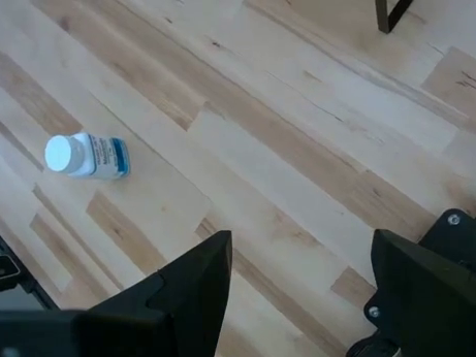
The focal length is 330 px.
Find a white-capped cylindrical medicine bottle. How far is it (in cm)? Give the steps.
Pixel: (84, 155)
Edges: (86, 178), (88, 135)
Apparent size = √((88 − 86)² + (178 − 135)²) = 43 px
Actual size ≈ 4.9 cm
Distance from the camera = focal length × actual size / apparent size = 330 × 4.9 / 43 = 37.6 cm
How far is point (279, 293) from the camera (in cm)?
35.6
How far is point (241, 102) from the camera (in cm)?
37.2
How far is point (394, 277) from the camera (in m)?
0.089
